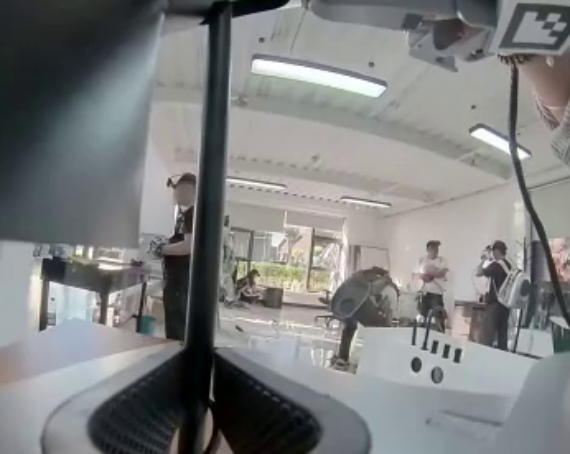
In terms of distance to the camera, which is greater: point (259, 37) or point (308, 282)?
A. point (308, 282)
B. point (259, 37)
A
Give me the depth of point (17, 264).
A. 0.41 meters
B. 0.67 meters
B
Of point (399, 92) and point (42, 346), which sits deeper in the scene?
A. point (399, 92)
B. point (42, 346)
A
